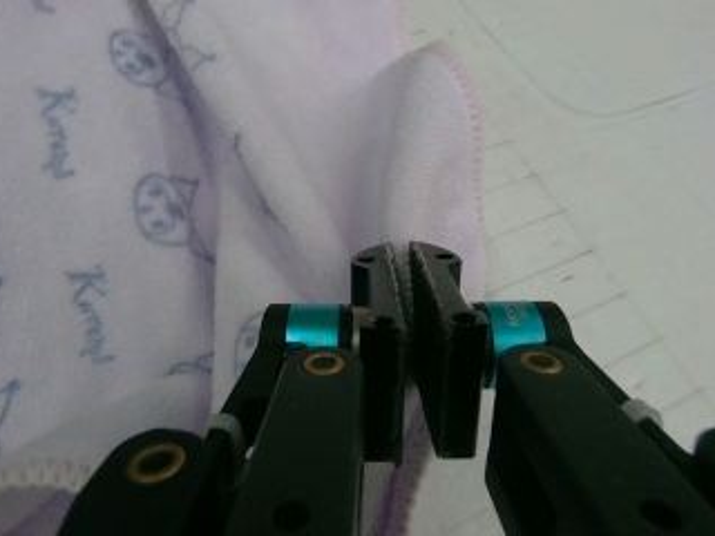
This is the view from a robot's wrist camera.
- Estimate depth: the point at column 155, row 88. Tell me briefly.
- The point at column 155, row 88 lies at roughly 0.18 m from the camera.
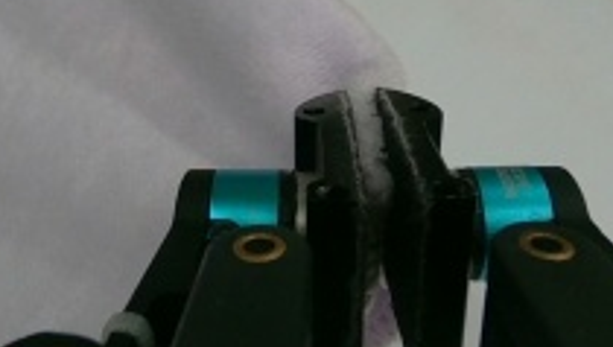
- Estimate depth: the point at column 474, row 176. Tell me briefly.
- The point at column 474, row 176 lies at roughly 0.09 m from the camera.
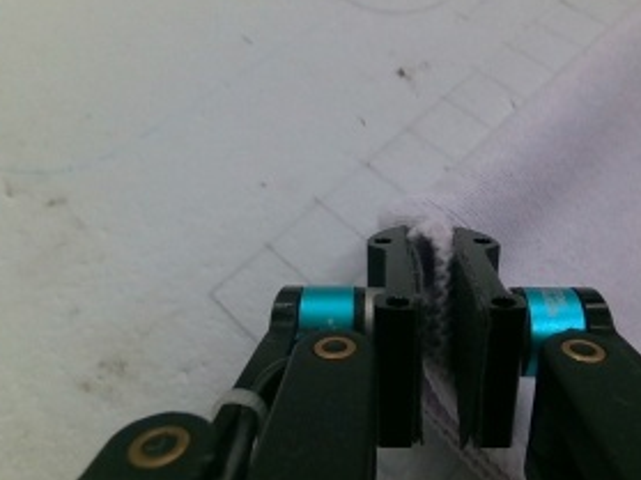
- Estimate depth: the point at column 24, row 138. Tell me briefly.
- The point at column 24, row 138 lies at roughly 0.16 m from the camera.
